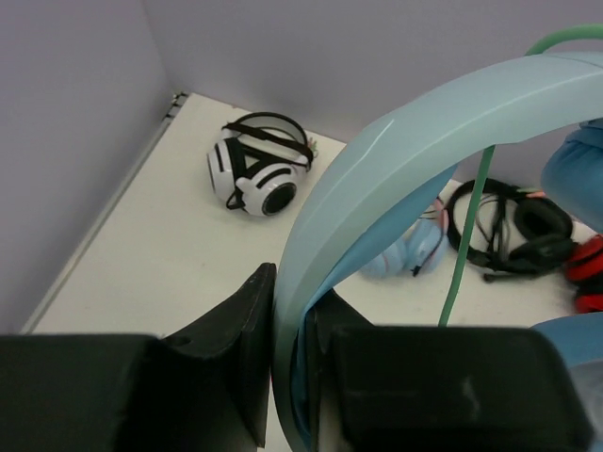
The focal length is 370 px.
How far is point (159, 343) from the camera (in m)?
0.04
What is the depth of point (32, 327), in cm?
51.9
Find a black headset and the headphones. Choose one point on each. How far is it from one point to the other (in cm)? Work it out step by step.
Black headset: at (547, 228), depth ≈ 57.5 cm
Headphones: at (260, 188), depth ≈ 53.1 cm
Difference in the image plane ≈ 45.1 cm
Depth difference = 57.5 - 53.1 = 4.4 cm
Distance = √(difference in the image plane² + depth difference²) = √(45.1² + 4.4²) = 45.3 cm
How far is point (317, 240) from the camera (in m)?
0.09
